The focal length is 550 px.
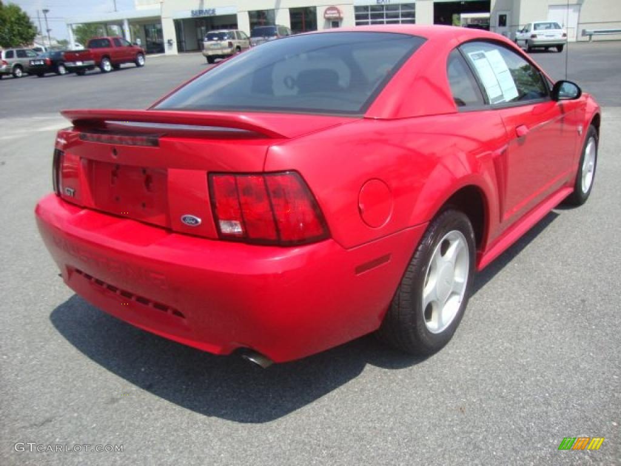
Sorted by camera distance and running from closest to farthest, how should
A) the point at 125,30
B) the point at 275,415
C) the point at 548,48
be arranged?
the point at 275,415 → the point at 548,48 → the point at 125,30

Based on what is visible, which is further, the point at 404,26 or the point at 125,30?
the point at 125,30

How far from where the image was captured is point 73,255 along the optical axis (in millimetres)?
2471

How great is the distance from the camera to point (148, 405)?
7.83 ft

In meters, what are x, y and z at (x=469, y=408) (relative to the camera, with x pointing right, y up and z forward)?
(0.67, -0.73, 2.31)

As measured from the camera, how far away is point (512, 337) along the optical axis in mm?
2844

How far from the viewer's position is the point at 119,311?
2.41 m

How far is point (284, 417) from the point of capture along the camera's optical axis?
2307 mm

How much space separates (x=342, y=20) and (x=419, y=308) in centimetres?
4907

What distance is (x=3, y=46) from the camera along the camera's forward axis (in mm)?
58531

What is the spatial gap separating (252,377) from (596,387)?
154 centimetres

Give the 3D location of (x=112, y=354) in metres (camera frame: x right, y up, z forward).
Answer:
(-1.00, -0.62, 2.79)

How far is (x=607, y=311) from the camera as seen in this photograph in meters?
3.06

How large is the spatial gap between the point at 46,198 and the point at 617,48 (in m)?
32.8

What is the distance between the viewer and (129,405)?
2.39 m

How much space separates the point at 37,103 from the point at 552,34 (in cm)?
2541

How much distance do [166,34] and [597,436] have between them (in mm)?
56406

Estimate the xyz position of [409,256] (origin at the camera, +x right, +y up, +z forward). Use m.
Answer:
(0.42, -0.10, 2.35)

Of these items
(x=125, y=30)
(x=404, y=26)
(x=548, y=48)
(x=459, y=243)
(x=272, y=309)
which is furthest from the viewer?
(x=125, y=30)

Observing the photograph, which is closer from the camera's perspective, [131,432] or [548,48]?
[131,432]

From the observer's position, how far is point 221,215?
2.03 m

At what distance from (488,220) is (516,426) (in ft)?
3.67

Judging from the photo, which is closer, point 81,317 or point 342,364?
point 342,364
